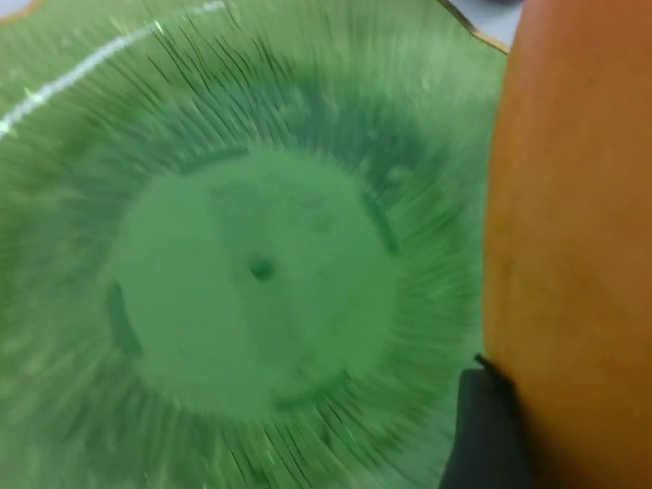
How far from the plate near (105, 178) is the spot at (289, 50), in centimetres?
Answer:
approx 9.2cm
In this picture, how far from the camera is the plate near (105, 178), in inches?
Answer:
Maybe 11.9in.
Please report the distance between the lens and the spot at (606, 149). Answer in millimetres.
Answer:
I'd estimate 82mm.
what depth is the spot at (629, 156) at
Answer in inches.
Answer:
Approximately 3.1in.
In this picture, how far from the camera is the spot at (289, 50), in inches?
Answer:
I'd say 12.6in.
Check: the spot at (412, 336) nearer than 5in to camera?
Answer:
No.
